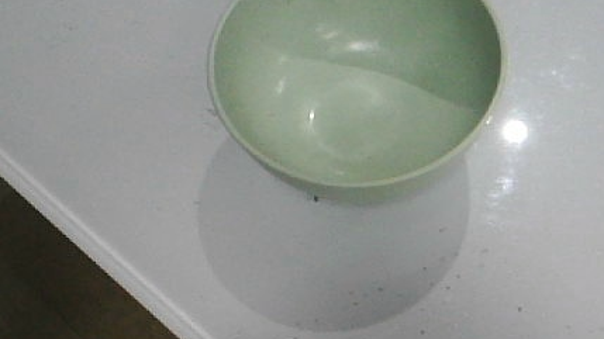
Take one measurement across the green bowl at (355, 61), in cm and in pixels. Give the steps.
Real span ≈ 12.8 cm
Edge pixels: (210, 66), (500, 66)
Span in the image = 500 − 210 = 290 px
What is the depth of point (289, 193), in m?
0.35
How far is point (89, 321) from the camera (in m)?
1.12
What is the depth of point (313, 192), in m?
0.30
